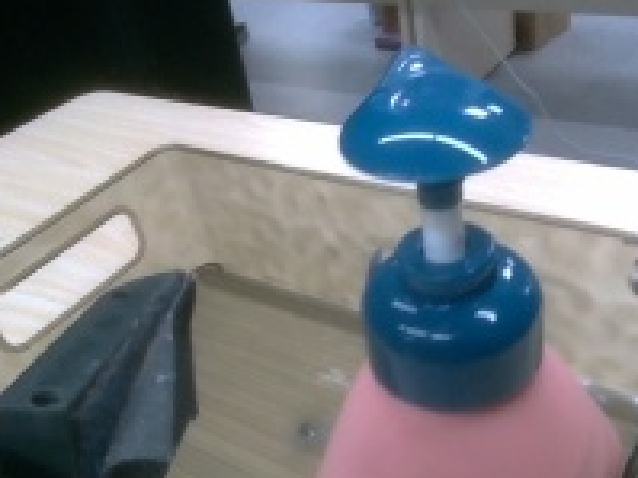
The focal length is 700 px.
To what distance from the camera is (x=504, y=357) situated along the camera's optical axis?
0.428 feet

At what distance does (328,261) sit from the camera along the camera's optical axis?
0.342 meters

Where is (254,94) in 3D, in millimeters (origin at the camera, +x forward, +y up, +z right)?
(2354, 477, -207)

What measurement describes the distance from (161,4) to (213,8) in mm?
111

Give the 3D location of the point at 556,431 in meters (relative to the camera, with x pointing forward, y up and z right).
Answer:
(0.143, -0.041, 0.050)

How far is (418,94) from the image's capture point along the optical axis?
12.2 cm

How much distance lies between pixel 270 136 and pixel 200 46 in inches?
42.50

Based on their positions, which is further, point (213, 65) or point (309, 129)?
point (213, 65)

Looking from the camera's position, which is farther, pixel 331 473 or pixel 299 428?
pixel 299 428

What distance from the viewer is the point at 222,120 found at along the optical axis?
1.866ft

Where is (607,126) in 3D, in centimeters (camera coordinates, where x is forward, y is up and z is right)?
(180.0, 29.6, 76.3)

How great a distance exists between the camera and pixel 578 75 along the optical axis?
6.798 feet

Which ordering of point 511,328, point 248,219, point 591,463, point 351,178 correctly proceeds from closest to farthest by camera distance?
point 511,328, point 591,463, point 351,178, point 248,219

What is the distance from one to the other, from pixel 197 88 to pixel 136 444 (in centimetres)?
157.4

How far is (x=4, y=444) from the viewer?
0.220 feet

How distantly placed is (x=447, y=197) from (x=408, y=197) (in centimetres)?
16.9

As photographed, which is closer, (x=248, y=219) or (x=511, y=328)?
(x=511, y=328)

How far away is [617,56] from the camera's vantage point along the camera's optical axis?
213.1 centimetres

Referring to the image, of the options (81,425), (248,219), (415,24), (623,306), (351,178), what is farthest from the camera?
(415,24)

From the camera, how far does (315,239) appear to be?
338 millimetres

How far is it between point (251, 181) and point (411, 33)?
151.9 cm

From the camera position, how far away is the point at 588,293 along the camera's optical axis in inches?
10.25

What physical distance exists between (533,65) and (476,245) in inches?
87.30
